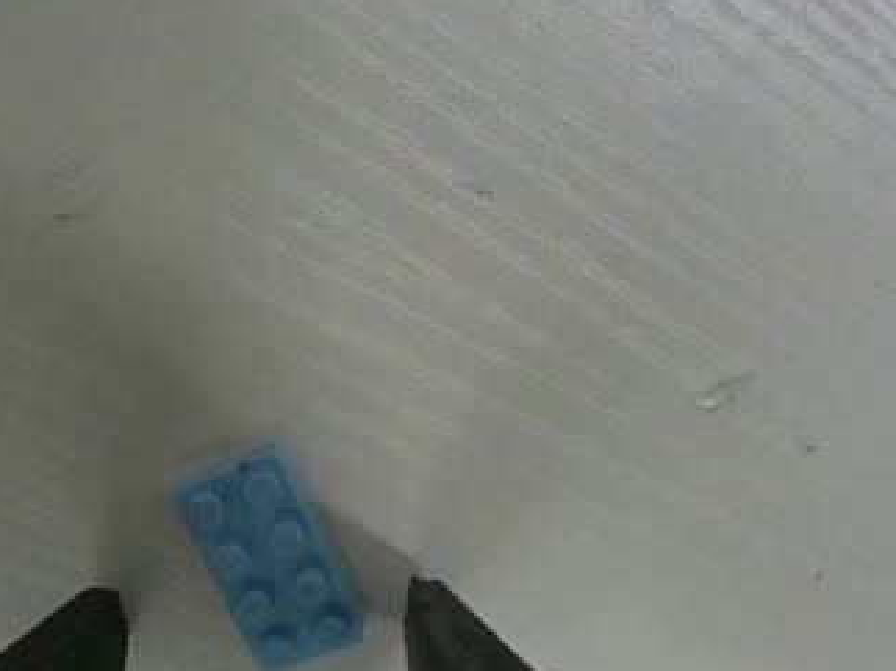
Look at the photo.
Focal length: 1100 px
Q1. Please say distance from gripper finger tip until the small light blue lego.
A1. 0.4 centimetres

